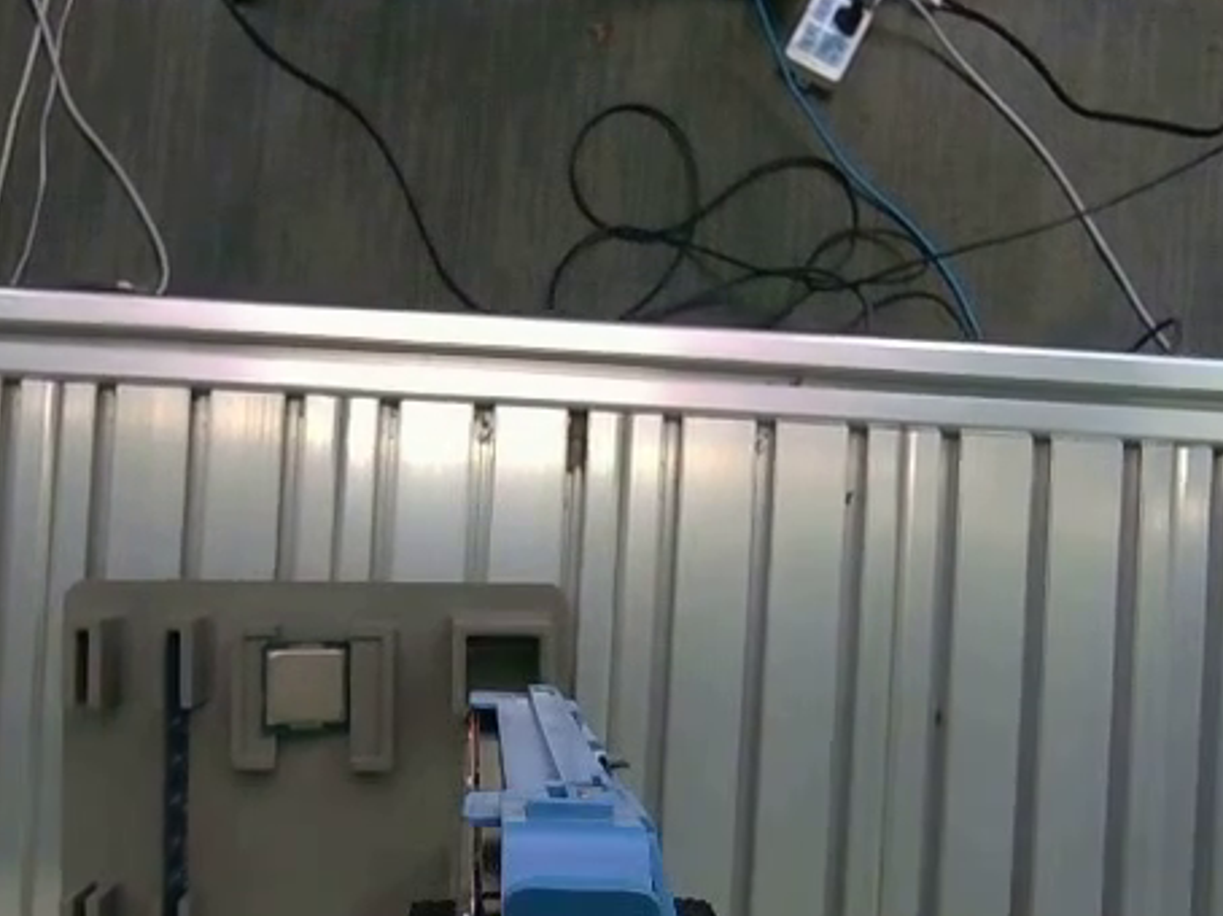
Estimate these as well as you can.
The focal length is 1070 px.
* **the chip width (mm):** 32
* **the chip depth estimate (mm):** 431
